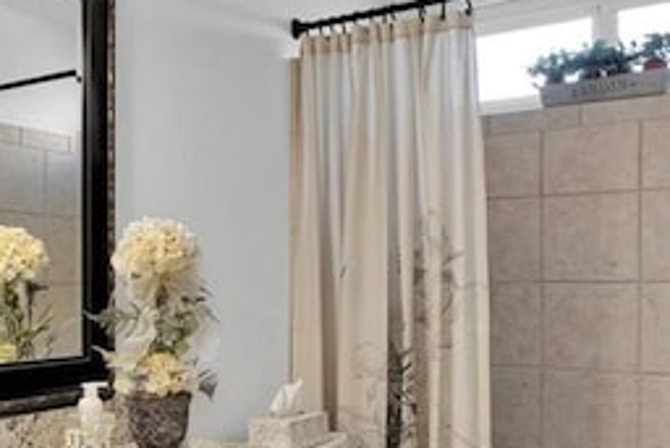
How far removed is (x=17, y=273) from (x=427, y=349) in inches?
56.6

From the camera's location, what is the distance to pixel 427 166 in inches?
101

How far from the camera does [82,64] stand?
1701mm

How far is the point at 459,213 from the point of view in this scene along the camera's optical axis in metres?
2.54

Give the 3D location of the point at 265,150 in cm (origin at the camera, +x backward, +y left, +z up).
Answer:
(-254, 23, 23)

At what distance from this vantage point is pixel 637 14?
3.50m

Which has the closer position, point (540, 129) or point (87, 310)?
point (87, 310)

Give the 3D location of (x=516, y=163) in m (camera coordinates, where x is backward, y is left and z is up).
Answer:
(-3.32, -0.66, 0.22)

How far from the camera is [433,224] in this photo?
2.55 meters

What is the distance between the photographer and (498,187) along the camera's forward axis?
334cm

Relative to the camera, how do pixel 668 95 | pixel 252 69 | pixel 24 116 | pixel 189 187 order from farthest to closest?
pixel 668 95, pixel 252 69, pixel 189 187, pixel 24 116

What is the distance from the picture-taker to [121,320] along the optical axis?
5.21 ft

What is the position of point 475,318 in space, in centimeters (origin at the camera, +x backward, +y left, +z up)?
(-253, -40, -29)

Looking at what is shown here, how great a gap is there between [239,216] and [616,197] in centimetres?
151

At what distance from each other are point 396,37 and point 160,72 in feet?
2.88

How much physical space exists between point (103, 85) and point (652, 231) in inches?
84.5

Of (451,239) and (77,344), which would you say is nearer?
(77,344)

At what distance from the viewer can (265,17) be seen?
2.58 m

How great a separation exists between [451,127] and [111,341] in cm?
129

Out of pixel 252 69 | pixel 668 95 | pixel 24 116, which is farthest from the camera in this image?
pixel 668 95

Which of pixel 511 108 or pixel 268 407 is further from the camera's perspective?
pixel 511 108

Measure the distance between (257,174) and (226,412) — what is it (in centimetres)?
74

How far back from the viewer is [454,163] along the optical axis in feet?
8.36
